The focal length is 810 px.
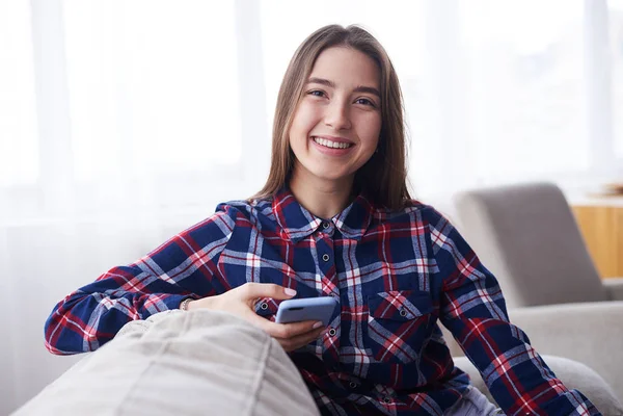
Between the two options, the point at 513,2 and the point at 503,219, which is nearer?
the point at 503,219

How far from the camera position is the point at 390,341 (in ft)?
4.21

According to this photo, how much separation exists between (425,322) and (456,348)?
2.97ft

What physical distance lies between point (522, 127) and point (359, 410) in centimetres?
241

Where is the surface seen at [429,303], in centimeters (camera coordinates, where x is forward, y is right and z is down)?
(132, 19, 15)

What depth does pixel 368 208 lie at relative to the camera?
1417 mm

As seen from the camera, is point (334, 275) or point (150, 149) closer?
point (334, 275)

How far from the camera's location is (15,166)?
255 centimetres

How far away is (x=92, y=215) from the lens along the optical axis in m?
2.66

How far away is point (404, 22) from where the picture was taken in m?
3.13

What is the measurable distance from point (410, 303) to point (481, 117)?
2141 millimetres

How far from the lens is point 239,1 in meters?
2.83

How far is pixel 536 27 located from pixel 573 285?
1474 millimetres

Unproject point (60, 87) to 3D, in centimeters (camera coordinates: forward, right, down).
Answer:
(258, -80, -38)

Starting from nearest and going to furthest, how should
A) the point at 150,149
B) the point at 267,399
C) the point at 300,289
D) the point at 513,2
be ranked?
1. the point at 267,399
2. the point at 300,289
3. the point at 150,149
4. the point at 513,2

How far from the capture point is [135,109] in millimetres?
2695

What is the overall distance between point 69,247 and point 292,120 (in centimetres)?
144

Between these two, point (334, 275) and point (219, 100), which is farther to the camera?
point (219, 100)

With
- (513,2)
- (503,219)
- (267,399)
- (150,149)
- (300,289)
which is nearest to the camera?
(267,399)

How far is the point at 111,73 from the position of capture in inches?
104

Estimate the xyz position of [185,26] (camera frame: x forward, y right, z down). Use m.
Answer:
(2.75, -0.43, -0.61)

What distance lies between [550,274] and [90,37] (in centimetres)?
160

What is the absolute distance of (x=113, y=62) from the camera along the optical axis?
8.67ft
